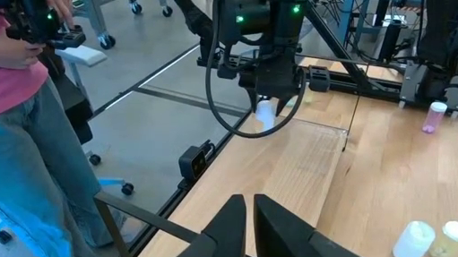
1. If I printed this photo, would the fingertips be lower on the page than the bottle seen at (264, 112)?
Yes.
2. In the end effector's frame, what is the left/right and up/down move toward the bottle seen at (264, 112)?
61 mm to the right, 53 mm down.
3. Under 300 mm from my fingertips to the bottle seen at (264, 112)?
No.
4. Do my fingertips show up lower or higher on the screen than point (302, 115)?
Lower.
